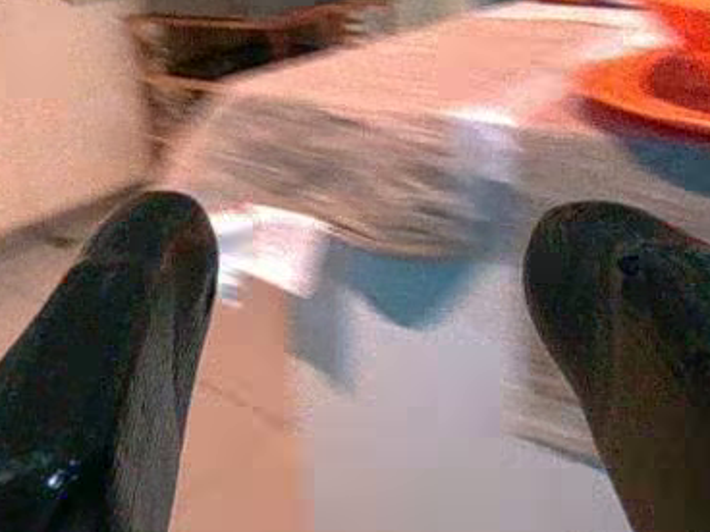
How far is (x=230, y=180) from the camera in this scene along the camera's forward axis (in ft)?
1.64

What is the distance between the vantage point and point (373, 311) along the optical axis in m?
0.49

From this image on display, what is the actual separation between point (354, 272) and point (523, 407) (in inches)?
4.88

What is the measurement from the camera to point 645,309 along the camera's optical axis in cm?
7.7

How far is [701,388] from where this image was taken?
2.67 inches

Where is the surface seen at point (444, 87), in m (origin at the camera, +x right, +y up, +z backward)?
(0.054, 0.109, -0.470)

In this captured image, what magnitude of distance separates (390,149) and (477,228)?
6.5cm

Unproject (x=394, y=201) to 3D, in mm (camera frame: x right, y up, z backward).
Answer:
(22, 37, -446)

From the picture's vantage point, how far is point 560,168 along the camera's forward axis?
39.1 cm

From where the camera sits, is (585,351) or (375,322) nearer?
(585,351)

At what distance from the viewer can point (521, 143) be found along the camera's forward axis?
1.304 ft

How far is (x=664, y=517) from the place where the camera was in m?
0.08

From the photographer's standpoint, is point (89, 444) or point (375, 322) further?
point (375, 322)

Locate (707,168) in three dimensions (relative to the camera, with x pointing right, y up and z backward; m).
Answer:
(0.156, 0.044, -0.353)

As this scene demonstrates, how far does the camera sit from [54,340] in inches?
2.66

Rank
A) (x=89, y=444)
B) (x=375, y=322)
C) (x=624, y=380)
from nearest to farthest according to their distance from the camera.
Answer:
1. (x=89, y=444)
2. (x=624, y=380)
3. (x=375, y=322)

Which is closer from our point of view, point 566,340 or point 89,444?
point 89,444

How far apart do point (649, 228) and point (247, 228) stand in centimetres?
39.8

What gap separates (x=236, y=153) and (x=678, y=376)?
44.1 cm

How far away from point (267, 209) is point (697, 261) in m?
0.41

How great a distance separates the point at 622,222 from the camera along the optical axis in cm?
9.2

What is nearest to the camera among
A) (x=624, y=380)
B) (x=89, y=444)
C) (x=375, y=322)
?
(x=89, y=444)

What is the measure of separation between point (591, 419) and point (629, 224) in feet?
0.08
